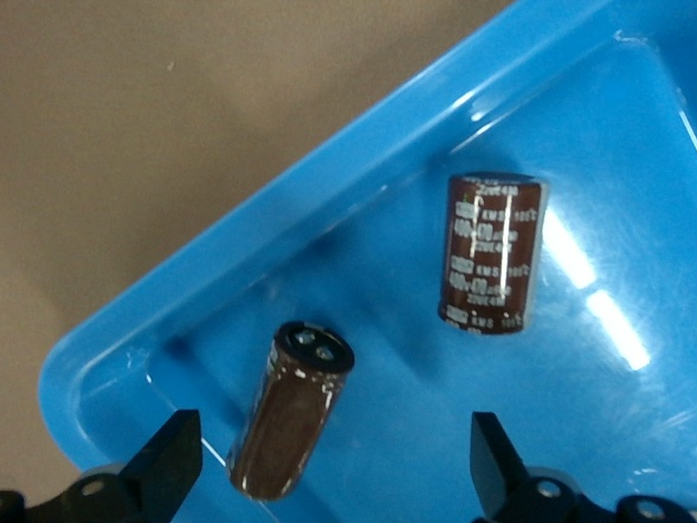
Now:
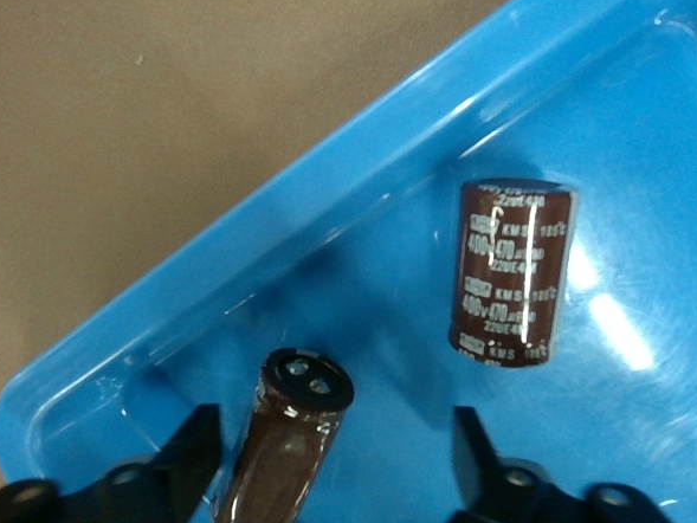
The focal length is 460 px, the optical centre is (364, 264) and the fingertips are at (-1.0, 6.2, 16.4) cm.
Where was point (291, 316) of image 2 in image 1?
[300, 291]
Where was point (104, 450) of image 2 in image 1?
[133, 412]
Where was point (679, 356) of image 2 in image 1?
[644, 332]
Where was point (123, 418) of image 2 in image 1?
[148, 384]
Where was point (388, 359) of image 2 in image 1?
[386, 328]
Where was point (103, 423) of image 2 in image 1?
[131, 387]
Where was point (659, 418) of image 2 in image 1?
[626, 387]
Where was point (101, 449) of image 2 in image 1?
[129, 411]
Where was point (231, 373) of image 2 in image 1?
[246, 342]
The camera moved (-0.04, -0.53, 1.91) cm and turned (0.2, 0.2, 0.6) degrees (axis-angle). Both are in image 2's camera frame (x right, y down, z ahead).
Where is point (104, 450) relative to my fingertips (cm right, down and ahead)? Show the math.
In image 1: (133, 412)
Lens distortion: small
Without the rotation = (133, 412) rotated by (-0.2, -0.2, -0.6) degrees = (132, 416)
Parallax in y = 416 - 450 = -34 px
Pixels from centre = 416 - 264 = 152 px
Depth = (focal length × move down - pixels from centre × move ahead) / parallax = (460 × (-0.53) - 152 × 1.91) / (-34) = (-243.8 - 290.32) / (-34) = -534.12 / (-34) = 15.7 cm
Right of the camera = (x - centre x) × depth / focal length = (104 - 364) × 15.7 / 460 = -8.9 cm
Down from the camera = (y - centre y) × depth / focal length = (450 - 264) × 15.7 / 460 = 6.3 cm
Offset = (right, down, depth) - fingertips = (-8.9, 6.3, 15.7) - (-1.0, 6.2, 16.4) = (-7.9, 0.1, -0.7) cm
Between the fingers? no
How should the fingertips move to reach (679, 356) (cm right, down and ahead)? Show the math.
In image 1: (644, 332)
Lens distortion: small
Without the rotation = (644, 332) rotated by (-0.2, -0.2, -0.6) degrees = (643, 331)
Parallax in x = 643 - 679 = -36 px
Pixels from centre = 643 - 364 = 279 px
Depth = (focal length × move right - pixels from centre × move ahead) / parallax = (460 × (-0.04) - 279 × 1.91) / (-36) = (-18.4 - 532.89) / (-36) = -551.29 / (-36) = 15.3 cm
Right of the camera = (x - centre x) × depth / focal length = (679 - 364) × 15.3 / 460 = 10.5 cm
Down from the camera = (y - centre y) × depth / focal length = (356 - 264) × 15.3 / 460 = 3.1 cm
Offset = (right, down, depth) - fingertips = (10.5, 3.1, 15.3) - (-1.0, 6.2, 16.4) = (11.5, -3.1, -1.1) cm
Between the fingers? no
